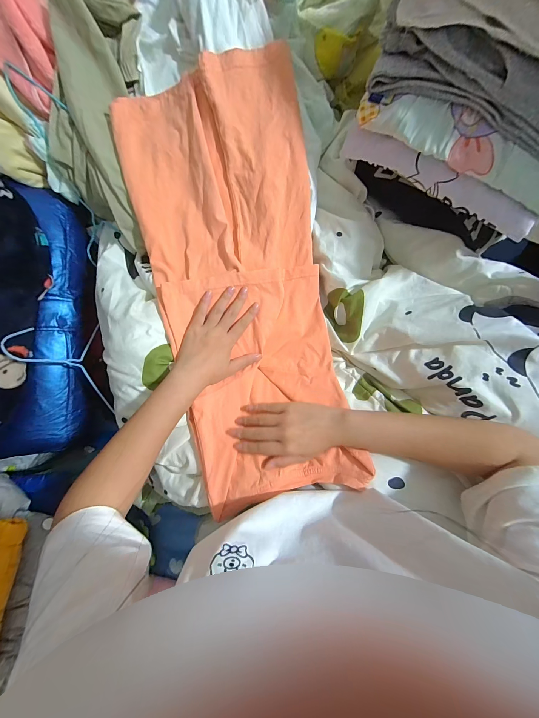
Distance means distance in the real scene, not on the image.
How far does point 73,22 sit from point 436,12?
474 millimetres

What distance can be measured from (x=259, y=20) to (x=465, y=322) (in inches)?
19.86

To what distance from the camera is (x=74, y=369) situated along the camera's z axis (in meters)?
0.477

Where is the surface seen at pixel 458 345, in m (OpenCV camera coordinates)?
(0.262, -0.019, 0.360)

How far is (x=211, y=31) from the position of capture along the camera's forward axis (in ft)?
1.146

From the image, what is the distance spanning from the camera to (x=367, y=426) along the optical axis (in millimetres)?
342

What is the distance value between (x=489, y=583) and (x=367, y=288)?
35.6 cm

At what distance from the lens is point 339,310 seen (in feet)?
1.451

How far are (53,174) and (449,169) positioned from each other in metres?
0.607

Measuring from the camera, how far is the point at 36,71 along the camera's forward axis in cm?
38.9

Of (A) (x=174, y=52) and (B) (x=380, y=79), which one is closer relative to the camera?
(B) (x=380, y=79)

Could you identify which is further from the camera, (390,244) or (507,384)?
(390,244)

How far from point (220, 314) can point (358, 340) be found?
22.8 centimetres

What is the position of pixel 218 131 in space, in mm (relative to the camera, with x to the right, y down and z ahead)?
(-74, -329, 375)

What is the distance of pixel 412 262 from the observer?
43.5 cm

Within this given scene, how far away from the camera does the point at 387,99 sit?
312 millimetres

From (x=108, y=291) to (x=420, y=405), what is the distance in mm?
519

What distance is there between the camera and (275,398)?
1.388 ft

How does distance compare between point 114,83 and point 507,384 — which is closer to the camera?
point 507,384

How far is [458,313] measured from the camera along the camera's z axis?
0.362 metres

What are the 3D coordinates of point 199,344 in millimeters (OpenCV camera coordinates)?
(-102, -21, 378)
